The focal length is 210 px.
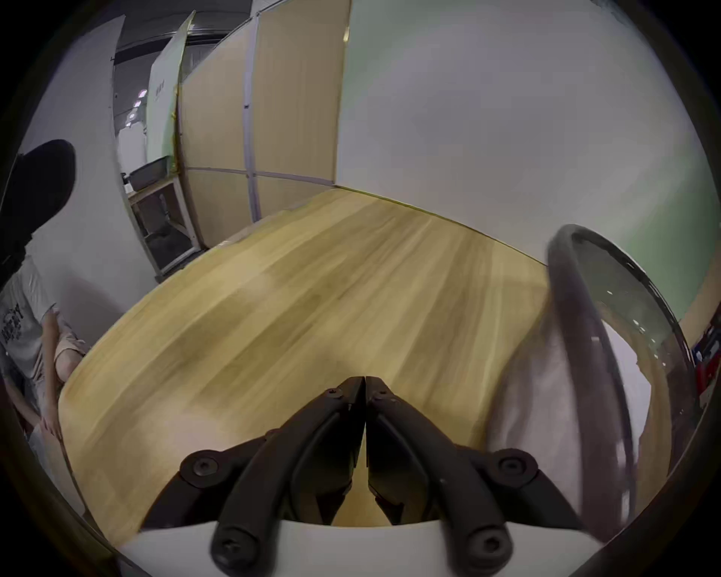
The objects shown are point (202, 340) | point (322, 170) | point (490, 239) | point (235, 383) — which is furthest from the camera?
point (322, 170)

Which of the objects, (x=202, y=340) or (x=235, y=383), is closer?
(x=235, y=383)

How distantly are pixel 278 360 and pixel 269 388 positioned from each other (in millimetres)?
30

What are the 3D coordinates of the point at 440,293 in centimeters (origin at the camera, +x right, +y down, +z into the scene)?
(10.5, 0.6, 26.5)

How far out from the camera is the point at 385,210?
1.420ft

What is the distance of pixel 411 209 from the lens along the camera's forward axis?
449mm

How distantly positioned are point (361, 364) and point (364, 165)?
44.8 centimetres

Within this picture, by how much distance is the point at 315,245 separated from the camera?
0.32 metres

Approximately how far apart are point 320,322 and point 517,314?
265 millimetres

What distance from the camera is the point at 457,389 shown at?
174 mm

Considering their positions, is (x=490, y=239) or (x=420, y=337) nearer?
(x=420, y=337)

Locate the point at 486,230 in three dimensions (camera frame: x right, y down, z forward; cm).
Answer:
(26.8, -12.5, 39.0)

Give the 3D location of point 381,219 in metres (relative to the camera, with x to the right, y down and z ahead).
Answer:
(0.041, -0.134, 0.399)

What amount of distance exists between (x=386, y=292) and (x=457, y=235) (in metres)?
0.23

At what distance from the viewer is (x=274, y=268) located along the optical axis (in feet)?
0.92

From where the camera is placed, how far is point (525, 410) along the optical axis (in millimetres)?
151

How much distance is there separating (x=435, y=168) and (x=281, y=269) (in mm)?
358

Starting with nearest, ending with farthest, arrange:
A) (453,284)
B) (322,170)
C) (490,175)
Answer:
(453,284) < (490,175) < (322,170)

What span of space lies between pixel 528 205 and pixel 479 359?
13.16 inches

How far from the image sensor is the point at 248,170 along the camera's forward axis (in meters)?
0.66

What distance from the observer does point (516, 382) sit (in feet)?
0.57

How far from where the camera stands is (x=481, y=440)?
0.450 ft
